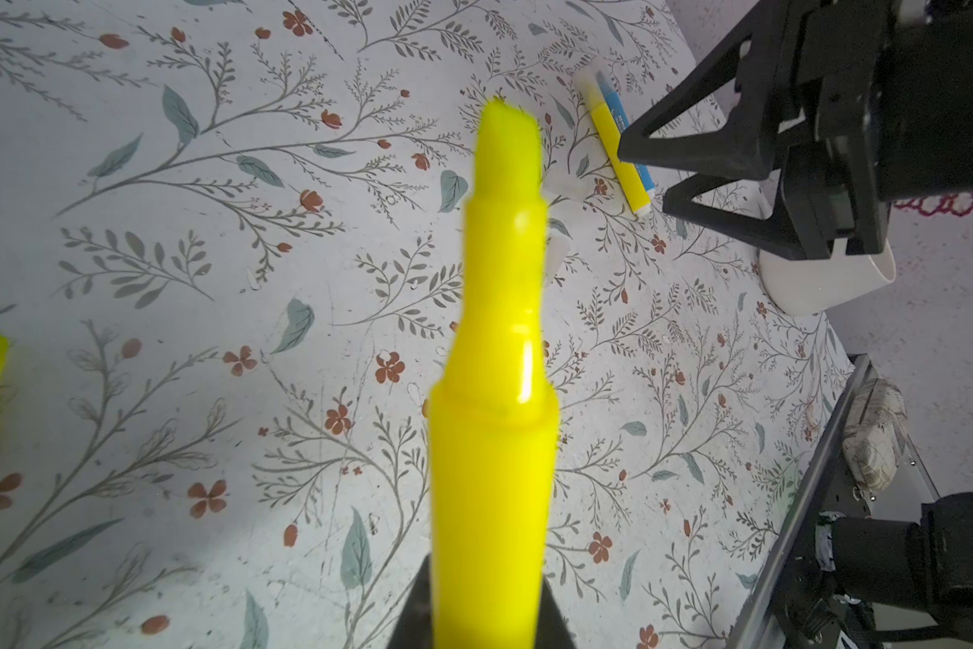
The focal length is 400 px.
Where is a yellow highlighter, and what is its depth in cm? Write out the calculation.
Pixel: (494, 406)
Opposite edges: (429, 403), (558, 403)
Size in pixels = 558 − 429 = 129 px
Actual size ≈ 1.6 cm
Distance from the camera = focal length × actual size / size in pixels = 400 × 1.6 / 129 = 5.0 cm
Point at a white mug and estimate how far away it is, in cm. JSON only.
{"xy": [806, 286], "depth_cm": 41.2}
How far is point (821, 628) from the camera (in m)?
0.316
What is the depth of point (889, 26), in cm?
14.1
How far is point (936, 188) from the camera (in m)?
0.142
